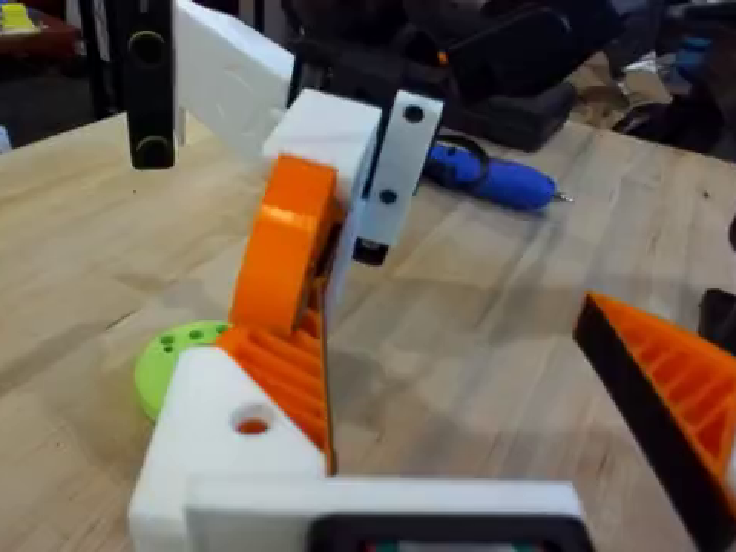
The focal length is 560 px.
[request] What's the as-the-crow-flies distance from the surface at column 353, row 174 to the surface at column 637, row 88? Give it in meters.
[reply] 1.594 meters
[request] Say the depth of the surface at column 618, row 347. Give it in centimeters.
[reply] 14.7 centimeters
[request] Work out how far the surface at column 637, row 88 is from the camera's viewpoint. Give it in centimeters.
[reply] 153.4 centimeters
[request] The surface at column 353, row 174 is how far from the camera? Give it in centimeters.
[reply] 18.1 centimeters
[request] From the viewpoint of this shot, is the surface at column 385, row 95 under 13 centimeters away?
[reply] no
